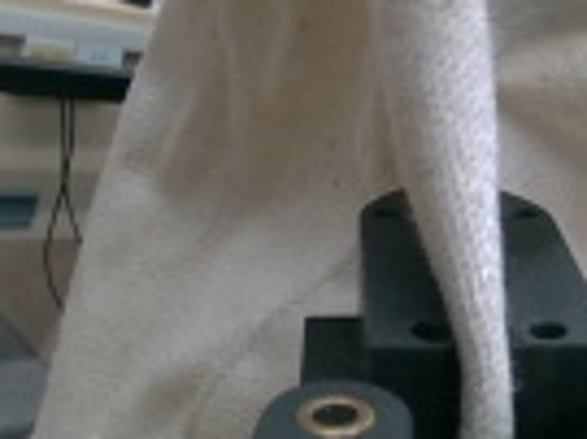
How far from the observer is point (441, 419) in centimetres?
8.2

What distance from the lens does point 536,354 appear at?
0.08 m

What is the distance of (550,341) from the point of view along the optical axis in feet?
0.26

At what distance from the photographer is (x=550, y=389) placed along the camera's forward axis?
3.16 inches

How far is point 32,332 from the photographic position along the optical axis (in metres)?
1.91
